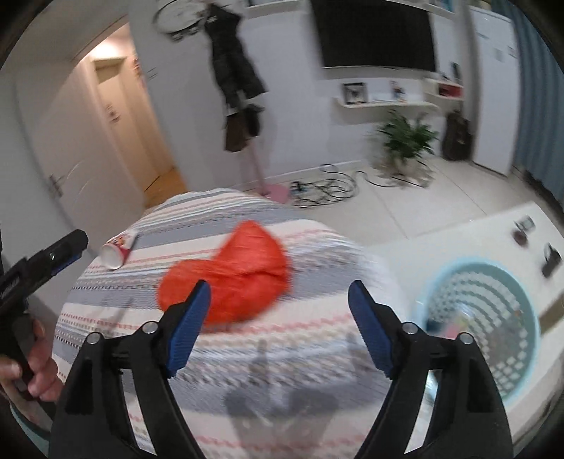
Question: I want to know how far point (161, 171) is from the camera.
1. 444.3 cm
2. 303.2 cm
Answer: 2. 303.2 cm

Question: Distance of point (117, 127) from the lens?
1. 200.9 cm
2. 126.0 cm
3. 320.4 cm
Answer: 1. 200.9 cm

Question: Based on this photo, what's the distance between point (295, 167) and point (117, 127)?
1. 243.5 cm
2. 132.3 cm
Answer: 1. 243.5 cm

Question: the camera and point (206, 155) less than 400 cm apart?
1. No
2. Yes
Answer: 2. Yes

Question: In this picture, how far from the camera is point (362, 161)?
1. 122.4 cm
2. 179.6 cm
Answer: 2. 179.6 cm

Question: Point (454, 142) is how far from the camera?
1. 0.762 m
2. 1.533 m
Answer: 2. 1.533 m

